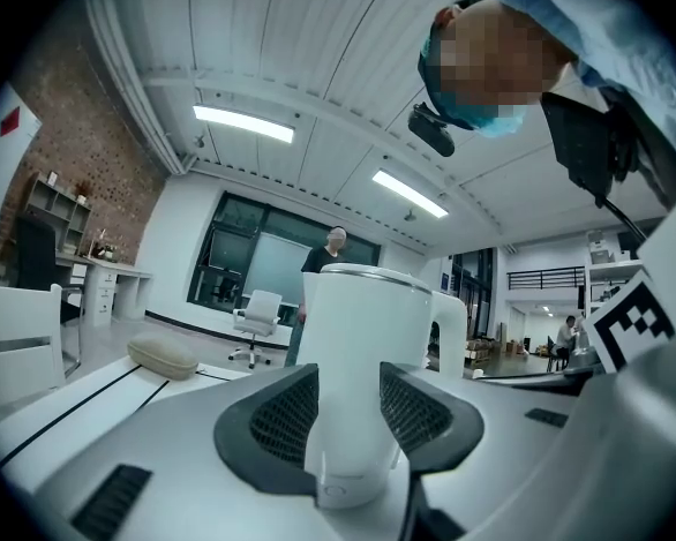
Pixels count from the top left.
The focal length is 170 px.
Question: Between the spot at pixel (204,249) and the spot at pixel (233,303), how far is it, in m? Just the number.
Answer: 1.14

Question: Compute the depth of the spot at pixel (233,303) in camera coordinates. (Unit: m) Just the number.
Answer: 2.97

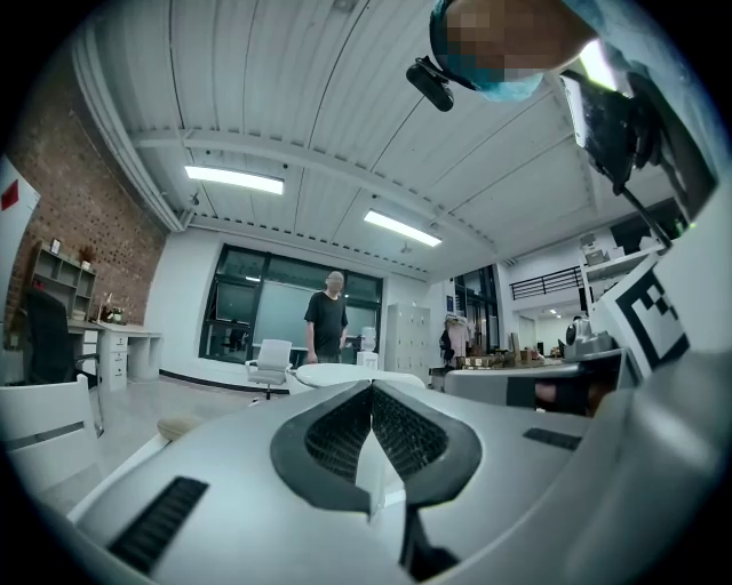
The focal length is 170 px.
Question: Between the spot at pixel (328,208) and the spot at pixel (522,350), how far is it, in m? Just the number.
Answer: 9.99

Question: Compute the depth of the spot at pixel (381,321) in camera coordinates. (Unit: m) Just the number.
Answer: 3.89

